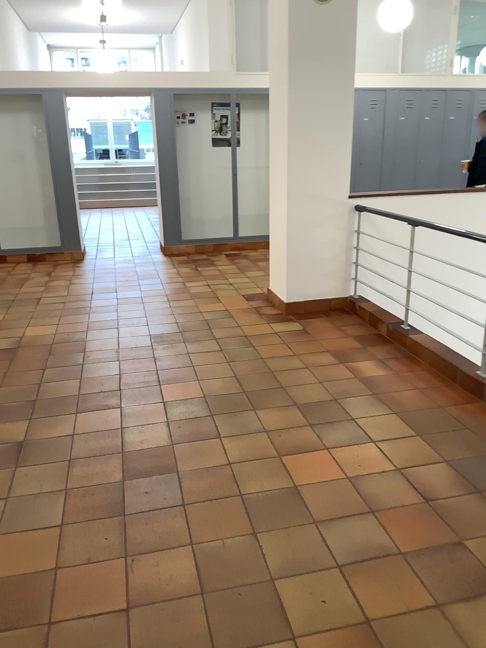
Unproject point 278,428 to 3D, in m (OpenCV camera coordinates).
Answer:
(0.20, 0.61, 2.95)

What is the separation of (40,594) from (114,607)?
0.90 ft

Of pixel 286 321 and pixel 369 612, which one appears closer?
pixel 369 612

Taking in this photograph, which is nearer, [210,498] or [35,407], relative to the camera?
[210,498]

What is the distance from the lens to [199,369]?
3.75m

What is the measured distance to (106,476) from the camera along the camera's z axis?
2539mm

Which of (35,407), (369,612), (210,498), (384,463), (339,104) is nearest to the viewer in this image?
(369,612)

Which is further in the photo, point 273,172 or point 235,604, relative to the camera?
point 273,172

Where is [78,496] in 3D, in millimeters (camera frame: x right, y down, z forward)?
(-725, 795, 2391)

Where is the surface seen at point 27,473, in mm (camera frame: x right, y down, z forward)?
(-1020, 745, 2568)

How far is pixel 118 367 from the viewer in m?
3.80

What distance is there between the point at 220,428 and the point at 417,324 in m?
1.81

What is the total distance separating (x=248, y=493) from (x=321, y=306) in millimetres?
2781

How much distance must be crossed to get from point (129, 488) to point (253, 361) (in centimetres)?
159

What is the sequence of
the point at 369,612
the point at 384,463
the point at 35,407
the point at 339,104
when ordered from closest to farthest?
the point at 369,612, the point at 384,463, the point at 35,407, the point at 339,104

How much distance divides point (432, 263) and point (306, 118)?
166 cm

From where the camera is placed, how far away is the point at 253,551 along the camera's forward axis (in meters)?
2.05

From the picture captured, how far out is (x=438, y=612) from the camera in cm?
177

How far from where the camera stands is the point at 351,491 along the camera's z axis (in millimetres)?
2389

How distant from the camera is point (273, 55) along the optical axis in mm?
4332

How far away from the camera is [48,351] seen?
407cm

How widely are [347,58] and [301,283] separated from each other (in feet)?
6.19

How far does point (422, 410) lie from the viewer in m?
3.10
